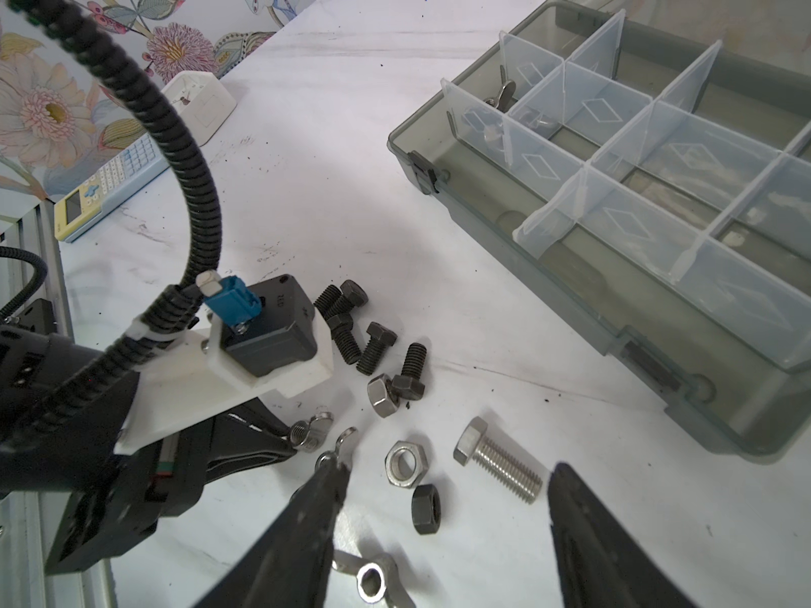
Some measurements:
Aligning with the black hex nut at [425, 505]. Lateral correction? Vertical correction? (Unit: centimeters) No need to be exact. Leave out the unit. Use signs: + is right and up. (-1, -10)
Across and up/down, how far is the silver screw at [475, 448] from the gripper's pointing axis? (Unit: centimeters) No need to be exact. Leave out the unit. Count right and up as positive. (2, -8)
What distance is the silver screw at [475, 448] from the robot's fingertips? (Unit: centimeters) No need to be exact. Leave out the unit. 11
